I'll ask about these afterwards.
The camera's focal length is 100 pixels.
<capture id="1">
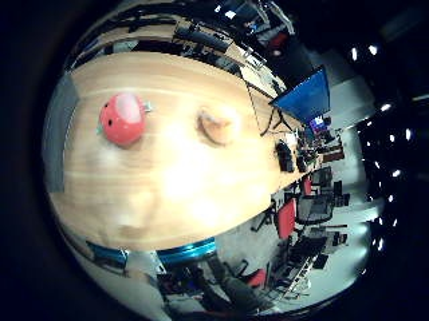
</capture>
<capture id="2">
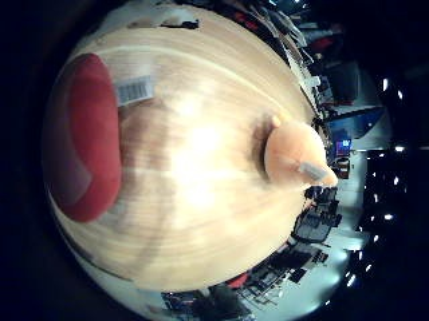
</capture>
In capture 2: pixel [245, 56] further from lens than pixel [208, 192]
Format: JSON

{"value": true}

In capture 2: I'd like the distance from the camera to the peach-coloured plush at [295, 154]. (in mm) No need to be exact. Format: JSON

{"value_mm": 107}

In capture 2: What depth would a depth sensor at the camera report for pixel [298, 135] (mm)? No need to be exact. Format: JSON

{"value_mm": 110}

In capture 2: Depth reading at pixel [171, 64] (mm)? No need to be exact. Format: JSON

{"value_mm": 98}

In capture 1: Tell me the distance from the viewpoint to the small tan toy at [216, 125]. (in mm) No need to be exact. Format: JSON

{"value_mm": 262}

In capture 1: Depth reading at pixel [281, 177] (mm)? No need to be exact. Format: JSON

{"value_mm": 590}

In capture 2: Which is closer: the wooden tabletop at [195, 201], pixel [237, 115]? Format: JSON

{"value": "wooden tabletop at [195, 201]"}

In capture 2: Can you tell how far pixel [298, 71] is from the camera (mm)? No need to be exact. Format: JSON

{"value_mm": 514}

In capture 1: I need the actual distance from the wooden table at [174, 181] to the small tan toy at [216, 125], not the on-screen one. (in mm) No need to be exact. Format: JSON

{"value_mm": 187}

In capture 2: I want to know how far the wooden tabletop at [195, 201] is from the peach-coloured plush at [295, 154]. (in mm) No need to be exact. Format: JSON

{"value_mm": 137}

